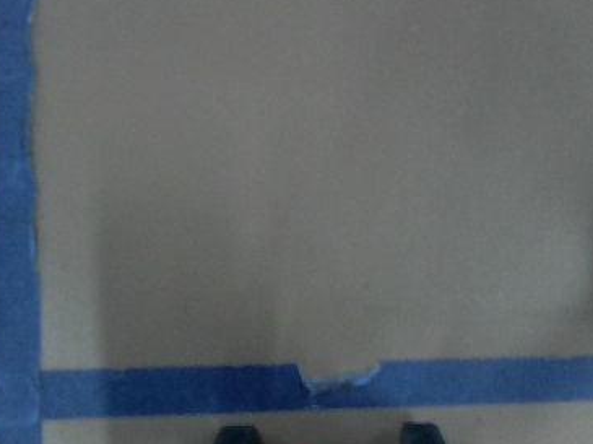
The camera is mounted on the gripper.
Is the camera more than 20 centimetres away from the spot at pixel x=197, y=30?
No
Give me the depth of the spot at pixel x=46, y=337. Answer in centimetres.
14.0 centimetres
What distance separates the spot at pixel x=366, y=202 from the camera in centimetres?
14.7 centimetres
